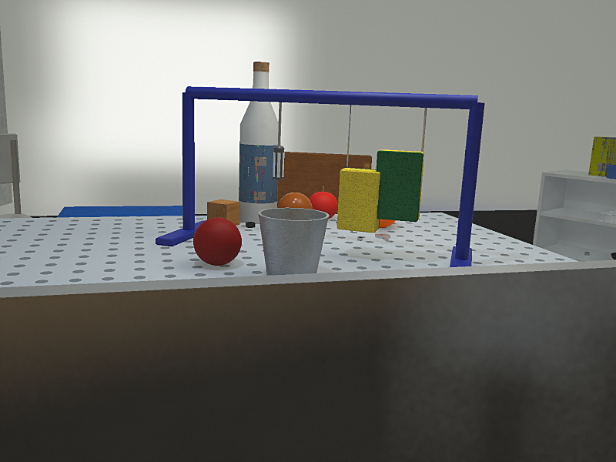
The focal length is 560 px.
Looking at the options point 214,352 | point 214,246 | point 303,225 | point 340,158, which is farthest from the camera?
point 340,158

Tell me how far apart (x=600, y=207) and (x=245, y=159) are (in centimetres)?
181.9

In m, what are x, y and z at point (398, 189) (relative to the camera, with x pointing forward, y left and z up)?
(0.801, -0.130, 0.060)

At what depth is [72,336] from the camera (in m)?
0.340

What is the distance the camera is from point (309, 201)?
1030mm

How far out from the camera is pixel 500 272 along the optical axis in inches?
16.55

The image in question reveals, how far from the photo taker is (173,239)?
870mm

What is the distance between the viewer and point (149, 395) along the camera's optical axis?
362 mm

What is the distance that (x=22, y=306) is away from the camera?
32.8cm

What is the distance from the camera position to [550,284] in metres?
0.436

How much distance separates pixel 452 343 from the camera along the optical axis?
42.1 cm

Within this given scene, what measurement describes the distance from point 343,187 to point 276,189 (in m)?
0.286

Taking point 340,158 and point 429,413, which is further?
point 340,158

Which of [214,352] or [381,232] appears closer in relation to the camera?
[214,352]

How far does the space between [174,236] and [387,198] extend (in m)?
0.341

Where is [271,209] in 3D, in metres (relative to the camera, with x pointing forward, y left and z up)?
(0.750, 0.049, 0.029)

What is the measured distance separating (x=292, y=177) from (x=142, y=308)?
1925 millimetres
